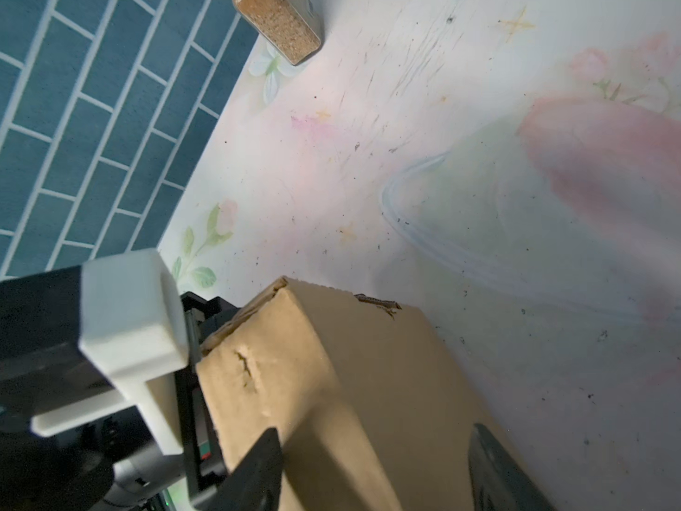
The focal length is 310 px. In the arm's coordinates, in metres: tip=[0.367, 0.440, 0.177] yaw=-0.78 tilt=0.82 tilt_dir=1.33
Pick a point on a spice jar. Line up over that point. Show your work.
Spice jar: at (277, 15)
Where the gripper would land: (378, 436)
Offset right in the picture ~ -0.161 m
Offset up in the picture ~ 0.333 m
Picture right, in the arm's axes = (cos(yaw), sin(yaw)) = (cos(-0.78), sin(-0.78)) = (0.711, -0.703)
Picture up, in the arm's axes = (-sin(yaw), cos(yaw)) = (0.703, 0.711)
Move = offset right * picture right + offset up * picture up = -0.161 * (0.711, -0.703) + 0.333 * (0.703, 0.711) = (0.120, 0.350) m
Goal = tip + move = (0.367, 0.440) + (0.120, 0.350) = (0.487, 0.790) m
Distance to move = sqrt(0.120**2 + 0.350**2) = 0.370 m
Lined up to begin with (within 0.02 m)? 0.370 >= 0.02, so no
